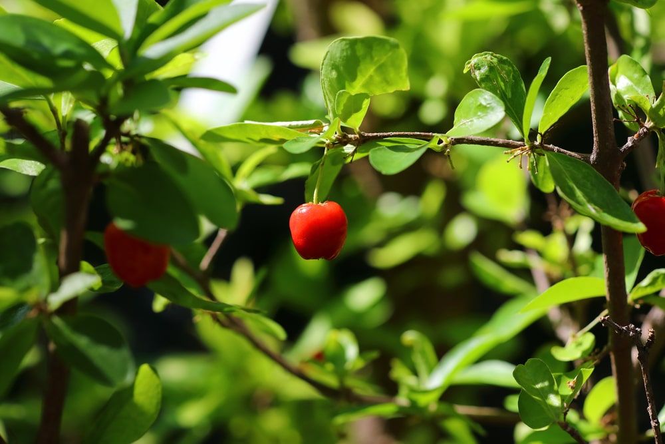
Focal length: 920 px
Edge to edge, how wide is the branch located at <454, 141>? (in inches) It measures about 0.1 in.
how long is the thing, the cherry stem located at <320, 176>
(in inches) About 0.8 in.
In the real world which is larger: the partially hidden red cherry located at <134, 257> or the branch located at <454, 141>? Going with the branch.
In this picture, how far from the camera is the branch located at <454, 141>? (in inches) That's 10.5 in.
